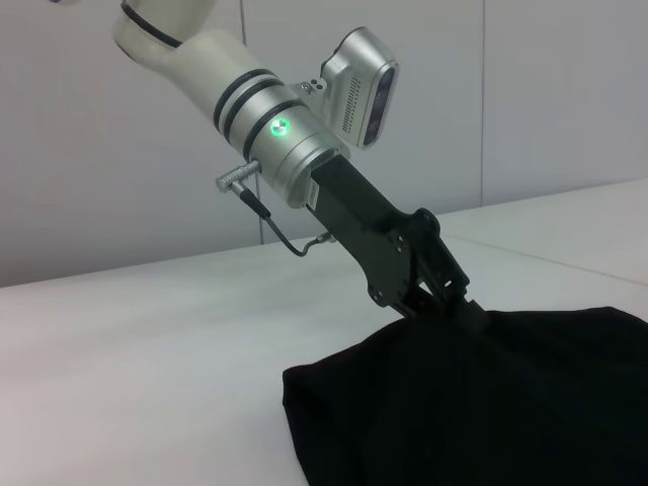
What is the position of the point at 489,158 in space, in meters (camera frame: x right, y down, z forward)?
(0.259, -0.141, 1.001)

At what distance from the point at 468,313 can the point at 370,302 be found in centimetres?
18.3

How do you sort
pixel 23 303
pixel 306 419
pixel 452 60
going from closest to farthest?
pixel 306 419
pixel 23 303
pixel 452 60

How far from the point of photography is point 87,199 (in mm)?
737

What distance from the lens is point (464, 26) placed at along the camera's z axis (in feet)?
3.008

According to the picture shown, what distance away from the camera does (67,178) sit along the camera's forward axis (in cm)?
72.2

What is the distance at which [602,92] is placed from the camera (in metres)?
1.071

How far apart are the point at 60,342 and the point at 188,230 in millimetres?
308

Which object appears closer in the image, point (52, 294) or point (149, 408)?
point (149, 408)

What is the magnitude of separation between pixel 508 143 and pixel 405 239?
694 millimetres

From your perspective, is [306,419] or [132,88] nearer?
[306,419]

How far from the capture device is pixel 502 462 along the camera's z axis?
1.006ft

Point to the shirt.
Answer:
[486, 405]

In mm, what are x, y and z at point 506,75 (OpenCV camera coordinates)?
(278, -267, 974)

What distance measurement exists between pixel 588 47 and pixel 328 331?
79.4cm

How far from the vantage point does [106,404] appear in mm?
399

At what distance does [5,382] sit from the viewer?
44.0 cm

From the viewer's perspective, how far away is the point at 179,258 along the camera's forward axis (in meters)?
0.772
